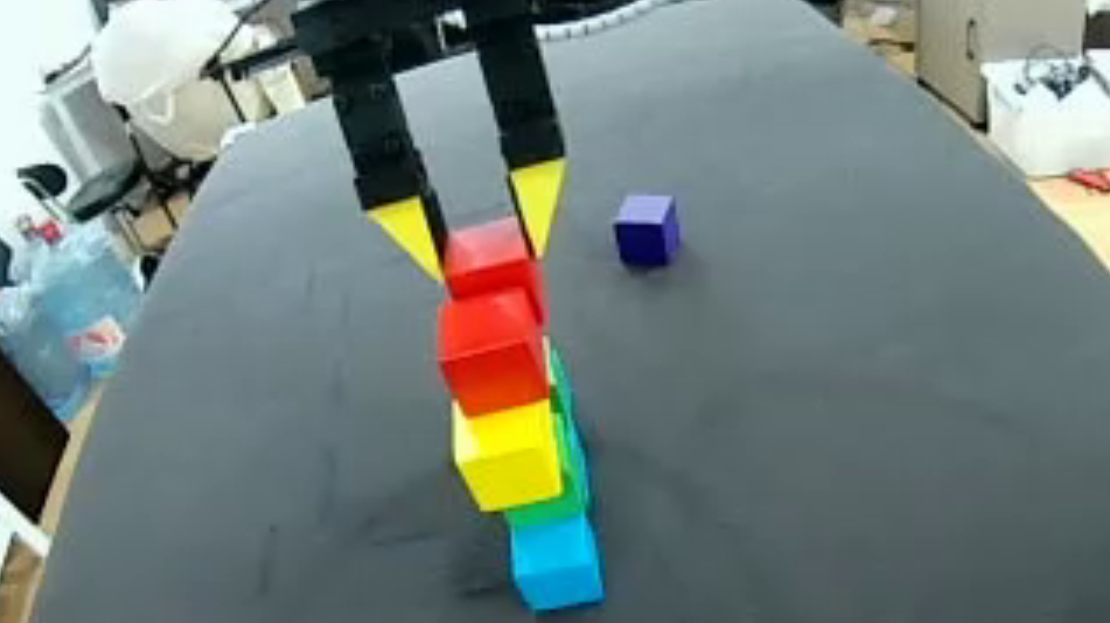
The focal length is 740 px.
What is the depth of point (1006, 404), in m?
0.318
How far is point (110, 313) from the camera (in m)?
1.805
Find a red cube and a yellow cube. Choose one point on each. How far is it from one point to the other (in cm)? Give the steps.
Red cube: at (491, 330), depth ≈ 24.1 cm
Yellow cube: at (505, 453), depth ≈ 24.4 cm
Difference across the image ≈ 4.1 cm
Depth difference = 24.4 − 24.1 = 0.3 cm
Total distance = √(difference across the image² + depth difference²) = √(4.1² + 0.3²) = 4.1 cm
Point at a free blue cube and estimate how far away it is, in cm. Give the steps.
Pixel: (555, 558)
Opposite edges: (512, 572), (598, 557)
Span in pixels = √((598 − 512)² + (572 − 557)²) = 87 px
Real span ≈ 3.4 cm
Distance from the camera = focal length × real span / span in pixels = 740 × 3.4 / 87 = 28.9 cm
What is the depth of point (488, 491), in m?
0.253
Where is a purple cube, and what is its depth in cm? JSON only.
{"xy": [646, 225], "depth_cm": 41.6}
